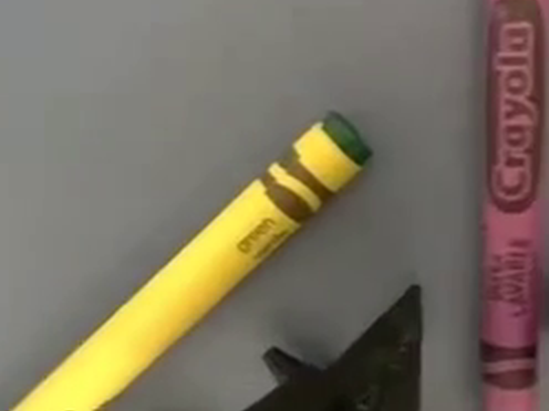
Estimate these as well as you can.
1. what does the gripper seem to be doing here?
probably getting ready to pick up a crayon
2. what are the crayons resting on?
a plain grey surface
3. What depth does the camera see the yellow crayon @ [189, 283] at, in mm? Roughly is fine.
around 101 mm
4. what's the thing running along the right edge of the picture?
a pink crayola crayon
